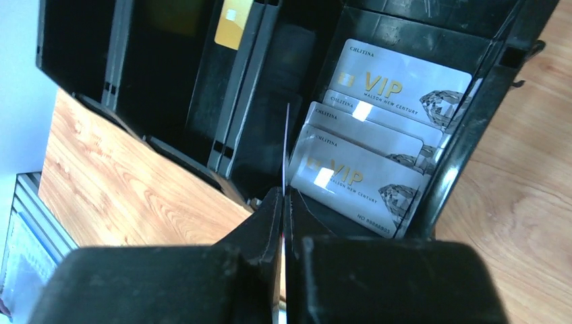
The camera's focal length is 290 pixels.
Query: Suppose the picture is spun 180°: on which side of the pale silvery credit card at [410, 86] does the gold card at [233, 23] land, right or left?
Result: right
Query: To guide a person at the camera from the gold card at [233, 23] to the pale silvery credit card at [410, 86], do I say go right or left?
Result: right
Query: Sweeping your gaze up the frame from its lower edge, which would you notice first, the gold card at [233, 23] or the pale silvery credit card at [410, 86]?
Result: the pale silvery credit card
